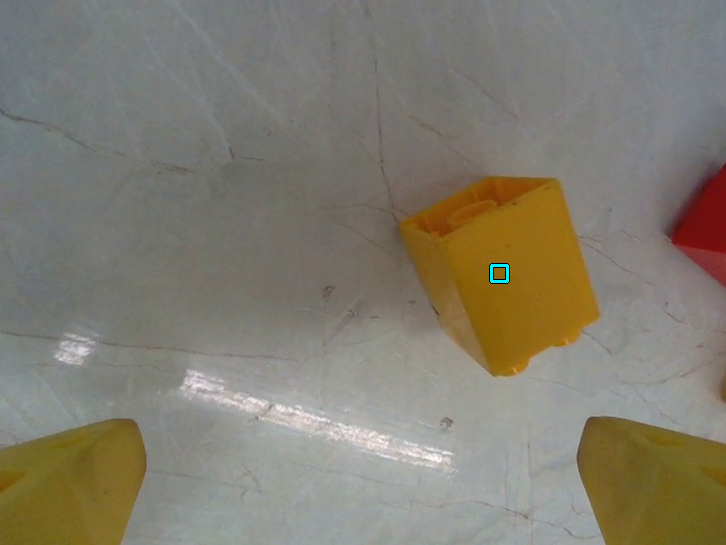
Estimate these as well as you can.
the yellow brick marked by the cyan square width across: 4.0 cm
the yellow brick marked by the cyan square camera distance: 10.2 cm
